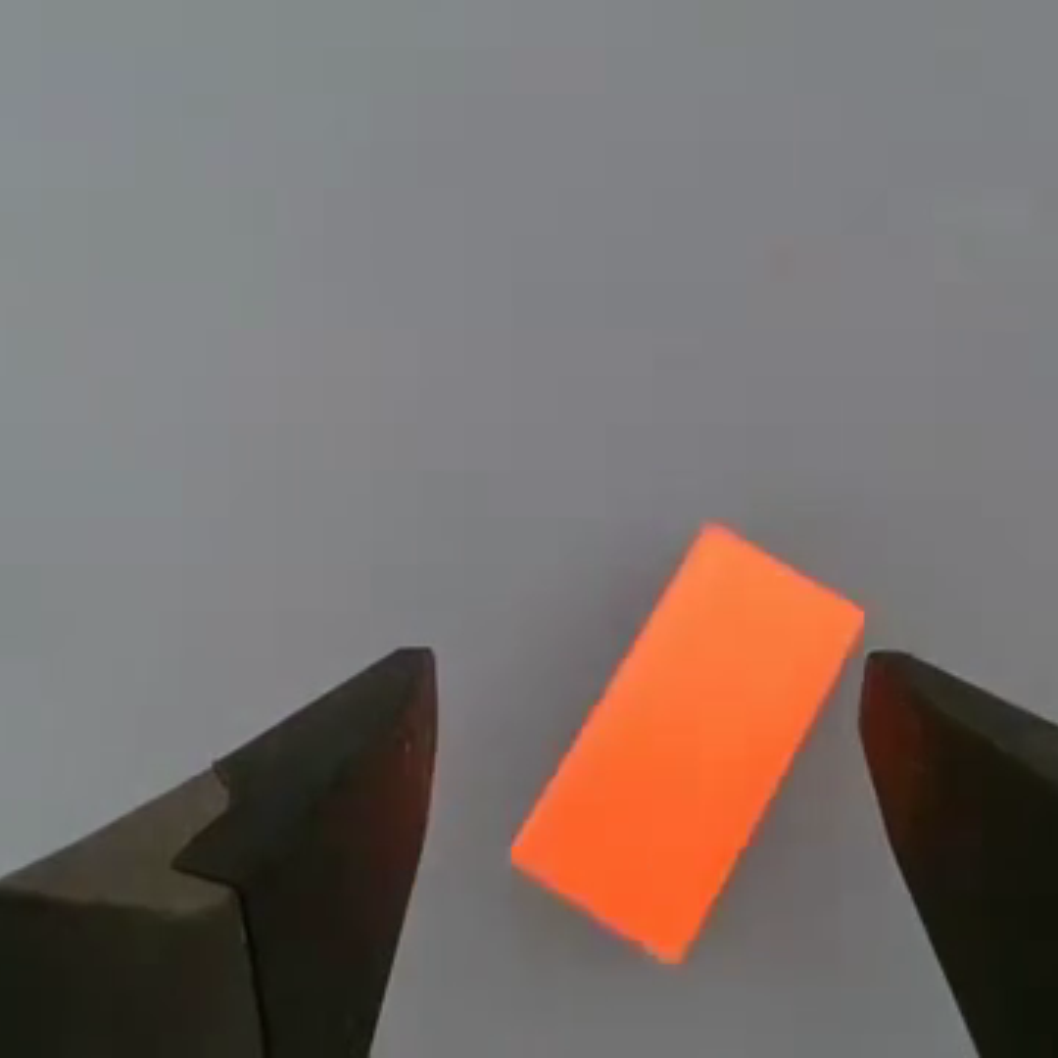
Let's figure out how wide the salmon-red block is. Measure in inches.
Answer:
About 1.2 inches
Depth estimate for the salmon-red block, please. Measure in inches.
Answer:
About 5.7 inches
I'm curious how long the salmon-red block is. Measure in inches.
Answer:
About 2.4 inches
